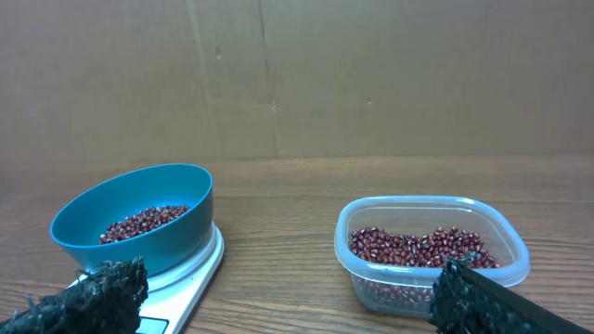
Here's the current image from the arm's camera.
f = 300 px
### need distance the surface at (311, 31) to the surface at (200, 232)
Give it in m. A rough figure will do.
0.40

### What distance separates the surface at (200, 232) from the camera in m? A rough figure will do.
0.32

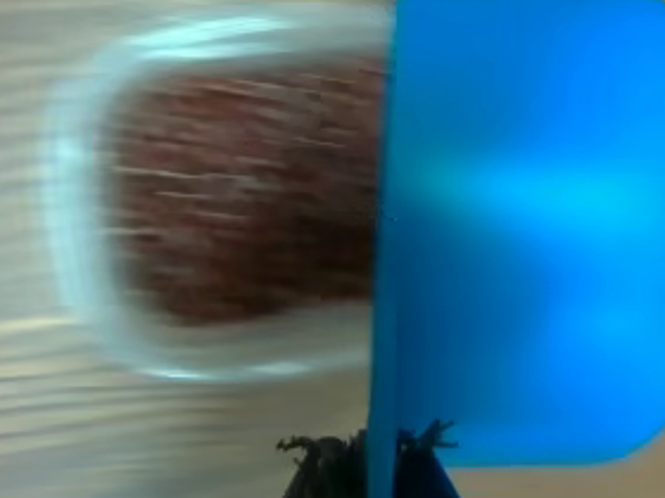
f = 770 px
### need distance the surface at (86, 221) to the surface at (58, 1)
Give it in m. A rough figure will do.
0.11

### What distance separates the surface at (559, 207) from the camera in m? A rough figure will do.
0.10

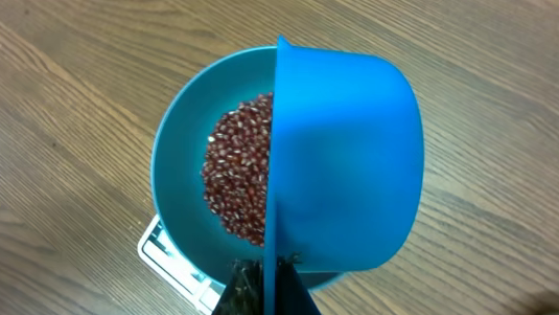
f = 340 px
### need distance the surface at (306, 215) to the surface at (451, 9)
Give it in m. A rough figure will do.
0.31

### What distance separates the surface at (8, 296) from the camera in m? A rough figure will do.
0.35

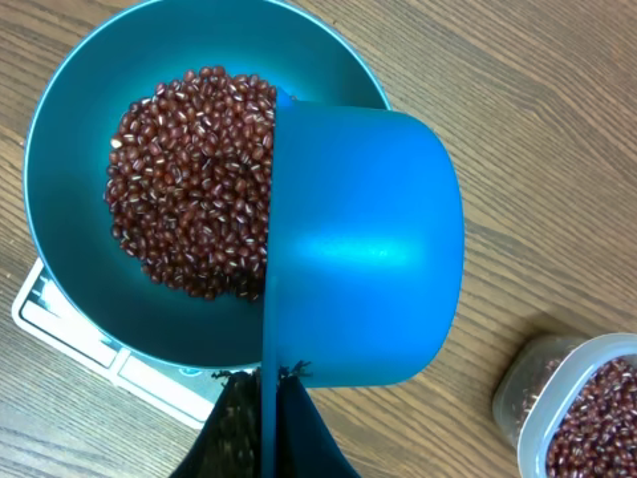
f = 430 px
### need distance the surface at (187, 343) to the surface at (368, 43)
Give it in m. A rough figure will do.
0.22

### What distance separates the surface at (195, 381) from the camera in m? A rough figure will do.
0.27

